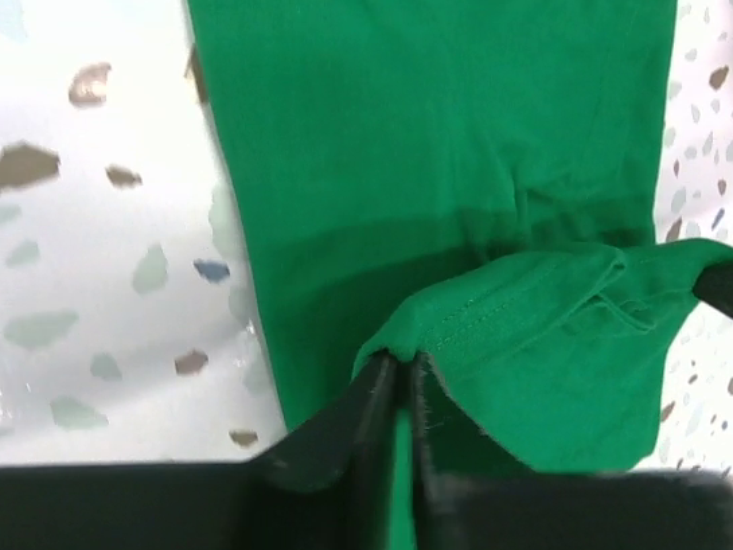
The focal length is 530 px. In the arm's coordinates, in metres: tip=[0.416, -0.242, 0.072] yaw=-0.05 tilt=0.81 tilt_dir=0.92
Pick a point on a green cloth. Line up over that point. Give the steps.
Green cloth: at (440, 113)
Going straight down, the gripper lands at: (335, 316)
Gap right in the picture ≈ 0.041 m
Gap up in the picture ≈ 0.072 m
Picture right, in the arm's axes = (cos(yaw), sin(yaw)) = (cos(-0.05), sin(-0.05)) = (0.999, -0.050)
Picture up, in the arm's axes = (-sin(yaw), cos(yaw)) = (0.050, 0.999)
Move = gap right × picture right + gap up × picture up = 0.041 × (0.999, -0.050) + 0.072 × (0.050, 0.999) = (0.045, 0.070) m
Goal = tip + move = (0.416, -0.242) + (0.045, 0.070) = (0.461, -0.172) m
Distance to move = √(0.045² + 0.070²) = 0.083 m
Lined up to begin with (within 0.02 m)? 0.083 ≥ 0.02, so no
